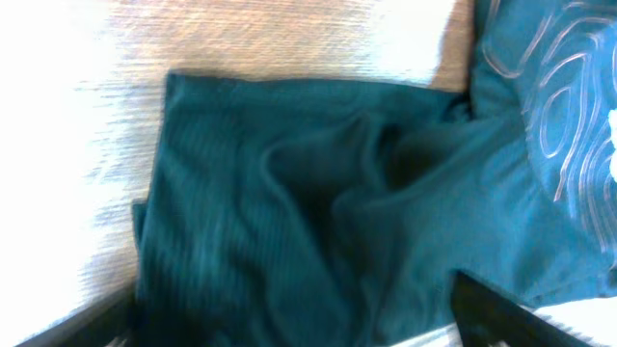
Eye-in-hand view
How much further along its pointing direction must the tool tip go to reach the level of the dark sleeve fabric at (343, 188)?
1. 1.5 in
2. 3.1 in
1
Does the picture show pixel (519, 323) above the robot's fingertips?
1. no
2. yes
1
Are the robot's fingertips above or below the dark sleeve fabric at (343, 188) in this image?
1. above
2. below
2
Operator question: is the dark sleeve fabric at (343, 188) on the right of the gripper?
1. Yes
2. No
1
